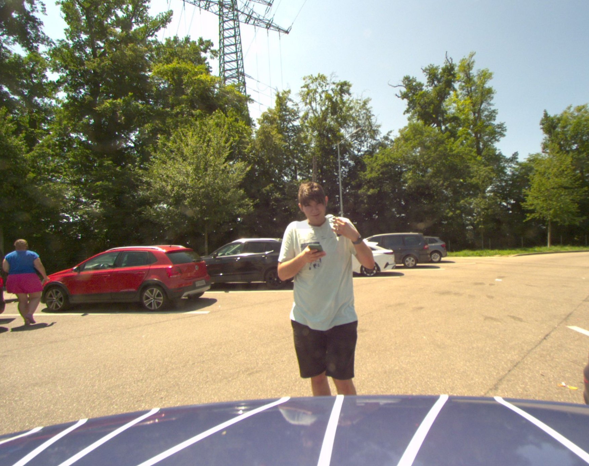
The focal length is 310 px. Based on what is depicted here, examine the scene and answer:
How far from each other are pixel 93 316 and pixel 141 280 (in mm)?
1675

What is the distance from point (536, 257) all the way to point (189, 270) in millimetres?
20947

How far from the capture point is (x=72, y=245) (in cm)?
2110

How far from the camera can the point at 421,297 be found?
7746 mm

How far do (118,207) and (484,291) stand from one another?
23.1 metres

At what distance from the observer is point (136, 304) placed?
7.44 m

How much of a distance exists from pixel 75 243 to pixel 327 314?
76.9 feet

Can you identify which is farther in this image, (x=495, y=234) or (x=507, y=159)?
(x=507, y=159)

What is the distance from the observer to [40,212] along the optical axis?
1447 cm

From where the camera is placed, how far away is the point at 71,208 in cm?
2253

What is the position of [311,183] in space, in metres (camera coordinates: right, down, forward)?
(1.81, -4.43, 28.03)

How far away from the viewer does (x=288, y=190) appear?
25056 mm

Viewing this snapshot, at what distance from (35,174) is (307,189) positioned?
18.4 metres

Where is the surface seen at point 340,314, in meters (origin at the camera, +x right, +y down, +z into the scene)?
(0.33, 0.55, 2.02)

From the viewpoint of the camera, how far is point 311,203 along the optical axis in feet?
90.5

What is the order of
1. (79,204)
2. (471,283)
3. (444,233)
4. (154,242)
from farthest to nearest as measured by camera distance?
(444,233)
(79,204)
(154,242)
(471,283)

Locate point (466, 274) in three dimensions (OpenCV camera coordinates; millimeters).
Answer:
(7173, 1712, 11690)

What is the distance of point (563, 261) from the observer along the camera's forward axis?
1506 centimetres

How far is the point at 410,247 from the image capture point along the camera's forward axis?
13.7 m

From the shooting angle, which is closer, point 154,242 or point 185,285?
point 185,285

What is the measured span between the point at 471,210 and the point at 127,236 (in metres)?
28.1

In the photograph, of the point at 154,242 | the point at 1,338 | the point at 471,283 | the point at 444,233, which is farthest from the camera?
the point at 444,233

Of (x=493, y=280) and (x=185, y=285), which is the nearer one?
(x=185, y=285)
